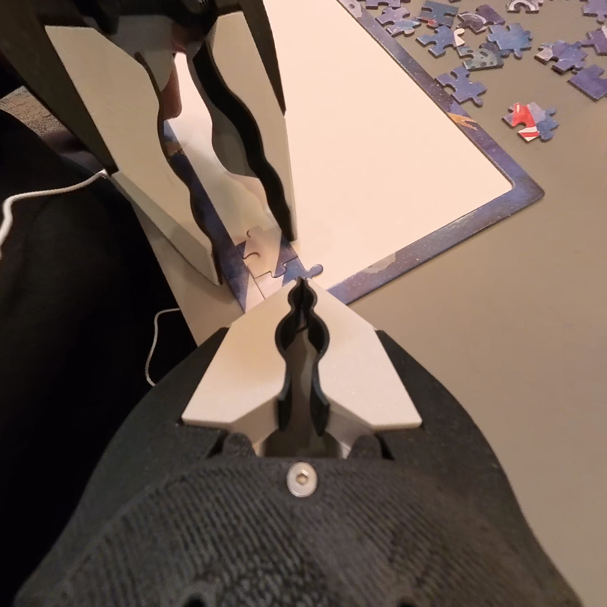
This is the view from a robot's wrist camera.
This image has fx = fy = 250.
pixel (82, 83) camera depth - 0.09 m.
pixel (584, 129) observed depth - 0.19 m.
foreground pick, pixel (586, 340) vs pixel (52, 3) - Pixel (52, 3).
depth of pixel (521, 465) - 0.13 m.
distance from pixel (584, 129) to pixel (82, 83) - 0.31 m.
